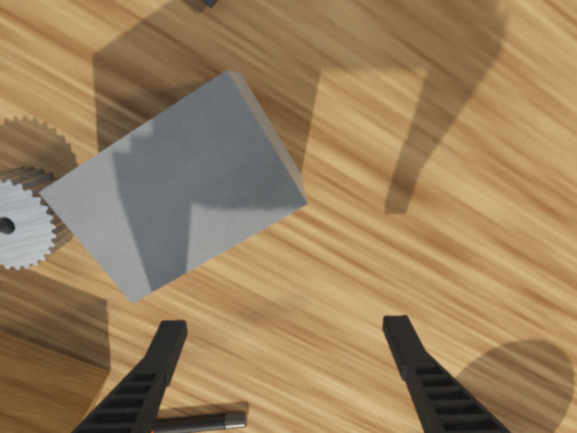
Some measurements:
The picture puts the pen located at (201, 423) at a depth of 20.5 centimetres.
The offset in depth of the gear located at (28, 218) relative to the block located at (180, 188) is 2.6 centimetres.
Of the two, the point at (471, 37) and the point at (436, 354), the one nearest the camera is the point at (471, 37).
The camera's distance to the point at (232, 31) comes out to 15.0 centimetres.
In camera coordinates, the point at (334, 351) has a depth of 20.0 centimetres.
The estimated depth of the point at (54, 271) from the camera is 18.2 centimetres.
From the pen located at (201, 423) to the block located at (180, 188) it is 14.4 centimetres.
